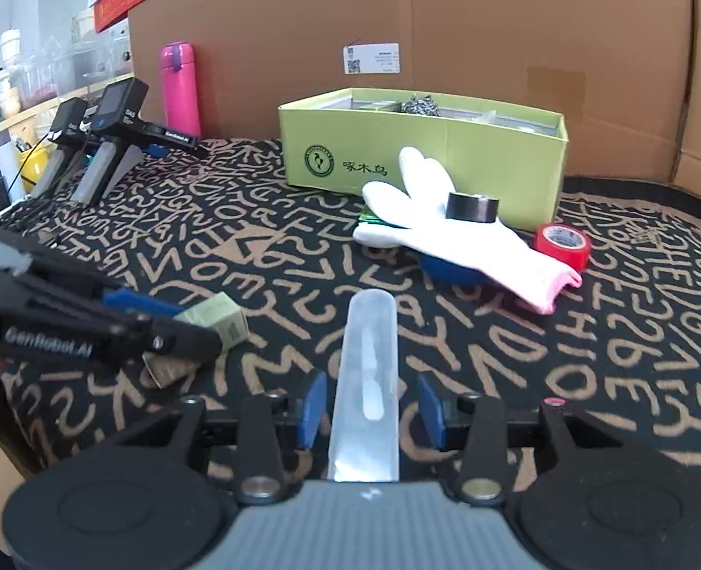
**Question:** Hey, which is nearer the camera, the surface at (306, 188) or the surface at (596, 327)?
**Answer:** The surface at (596, 327).

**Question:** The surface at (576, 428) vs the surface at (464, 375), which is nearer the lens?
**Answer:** The surface at (576, 428).

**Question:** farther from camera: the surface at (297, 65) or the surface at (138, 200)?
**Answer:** The surface at (297, 65).

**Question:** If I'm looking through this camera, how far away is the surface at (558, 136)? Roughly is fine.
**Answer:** 30 centimeters.

